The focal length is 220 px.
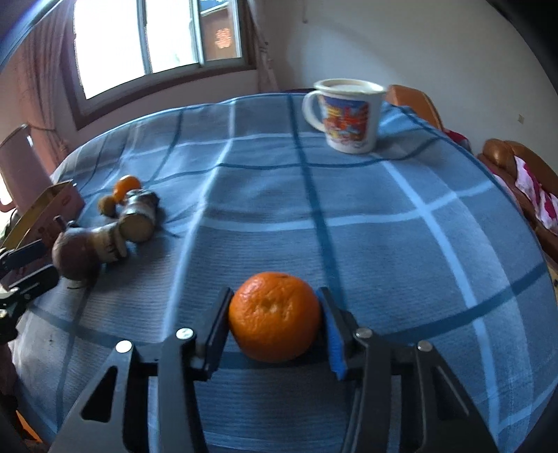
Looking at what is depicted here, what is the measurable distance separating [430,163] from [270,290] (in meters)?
0.236

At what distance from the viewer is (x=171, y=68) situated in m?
1.083

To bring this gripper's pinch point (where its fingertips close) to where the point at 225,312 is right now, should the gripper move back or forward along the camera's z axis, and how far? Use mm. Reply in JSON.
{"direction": "back", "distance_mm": 35}

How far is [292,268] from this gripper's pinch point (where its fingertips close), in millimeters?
25

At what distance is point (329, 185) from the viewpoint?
212 millimetres

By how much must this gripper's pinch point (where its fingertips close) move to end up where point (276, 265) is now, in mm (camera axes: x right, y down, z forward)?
(2, -18, 18)

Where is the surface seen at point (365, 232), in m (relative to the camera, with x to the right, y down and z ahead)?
(0.075, -0.005, 0.161)

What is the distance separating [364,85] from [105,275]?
395mm

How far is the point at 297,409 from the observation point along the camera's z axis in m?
0.082

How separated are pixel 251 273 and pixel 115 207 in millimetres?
195

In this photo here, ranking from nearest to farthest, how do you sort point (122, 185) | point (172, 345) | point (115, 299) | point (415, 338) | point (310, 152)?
point (172, 345) → point (415, 338) → point (115, 299) → point (122, 185) → point (310, 152)

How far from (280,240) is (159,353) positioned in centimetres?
11.9

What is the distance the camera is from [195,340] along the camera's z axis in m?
0.071

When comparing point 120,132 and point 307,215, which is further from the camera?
point 120,132

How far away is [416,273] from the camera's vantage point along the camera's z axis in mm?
128

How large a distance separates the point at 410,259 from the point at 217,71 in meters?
2.033

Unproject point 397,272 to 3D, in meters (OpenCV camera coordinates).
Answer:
(0.089, 0.024, 0.132)

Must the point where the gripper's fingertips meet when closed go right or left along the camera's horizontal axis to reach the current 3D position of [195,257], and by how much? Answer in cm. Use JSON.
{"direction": "left", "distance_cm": 5.7}

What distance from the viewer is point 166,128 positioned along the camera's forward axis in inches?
13.02

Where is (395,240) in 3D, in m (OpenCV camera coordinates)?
(0.098, 0.002, 0.151)

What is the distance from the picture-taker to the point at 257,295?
9.2 centimetres

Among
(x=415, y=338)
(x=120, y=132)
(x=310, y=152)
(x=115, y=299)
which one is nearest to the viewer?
(x=415, y=338)

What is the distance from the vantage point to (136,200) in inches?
6.57

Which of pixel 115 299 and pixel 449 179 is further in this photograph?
pixel 449 179

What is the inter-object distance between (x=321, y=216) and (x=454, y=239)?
0.402 ft

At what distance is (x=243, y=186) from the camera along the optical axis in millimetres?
214

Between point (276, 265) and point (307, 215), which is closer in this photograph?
point (276, 265)
